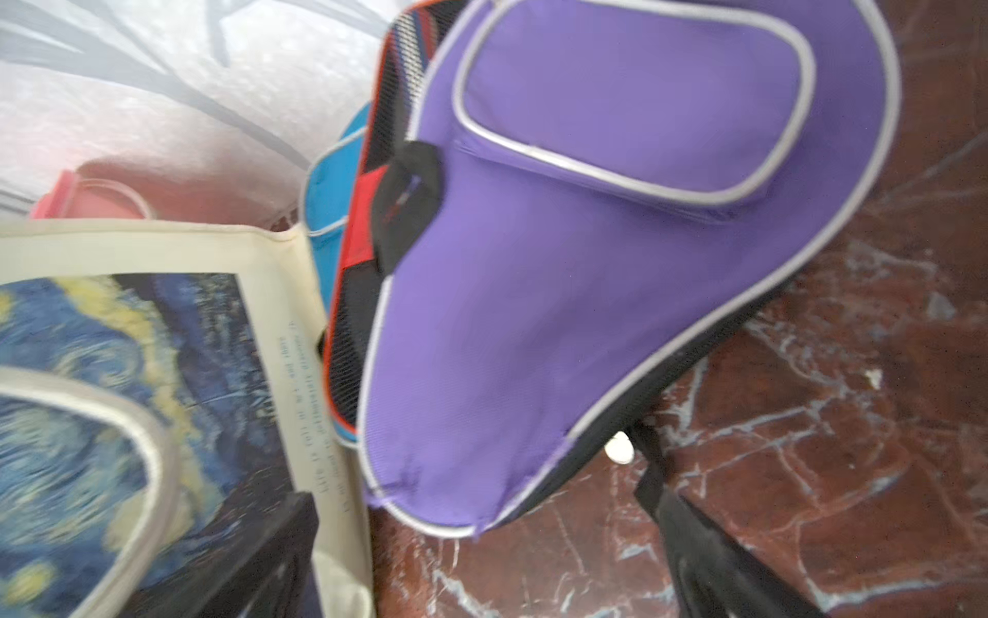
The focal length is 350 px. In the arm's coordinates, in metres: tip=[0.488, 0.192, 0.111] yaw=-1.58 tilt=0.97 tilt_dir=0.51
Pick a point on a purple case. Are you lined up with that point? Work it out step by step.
Purple case: at (615, 241)
Going straight down, the gripper lands at: (602, 479)
Gap right in the image ≈ 0.030 m
Gap up in the image ≈ 0.091 m
Image right, in the arm's axes = (cos(yaw), sin(yaw)) = (cos(-1.58), sin(-1.58)) = (-0.009, -1.000)
Image up, in the arm's axes = (-sin(yaw), cos(yaw)) = (1.000, -0.009)
Move = gap right × image right + gap up × image up = 0.030 × (-0.009, -1.000) + 0.091 × (1.000, -0.009) = (0.091, -0.031) m
Target = tip + move = (0.488, 0.192) + (0.091, -0.031) = (0.579, 0.161) m
Length of the move = √(0.091² + (-0.031)²) = 0.096 m
Lined up (within 0.02 m)? 0.096 ≥ 0.02, so no
